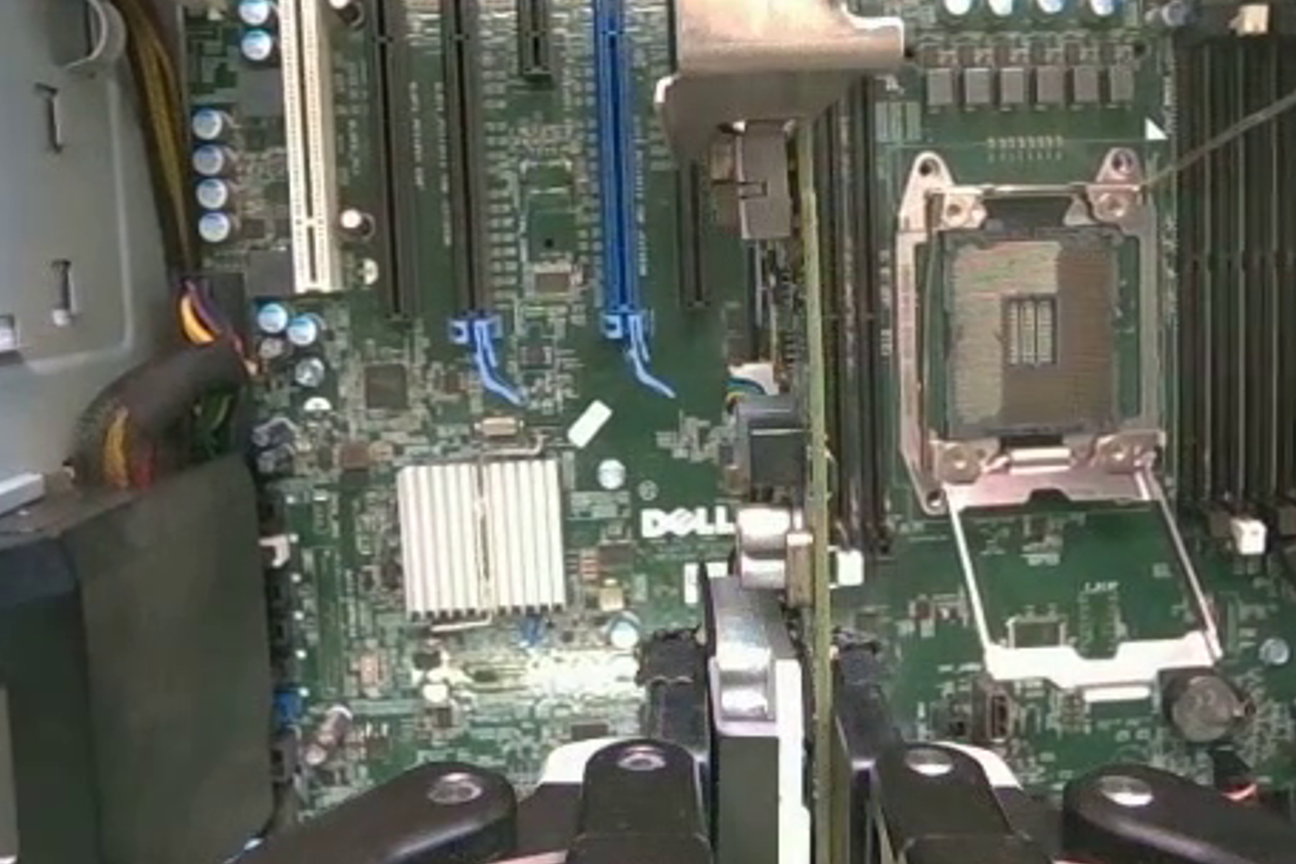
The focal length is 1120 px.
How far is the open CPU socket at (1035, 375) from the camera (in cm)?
29.8
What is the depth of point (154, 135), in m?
0.290
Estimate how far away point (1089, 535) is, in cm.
32.7
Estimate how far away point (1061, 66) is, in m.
0.314
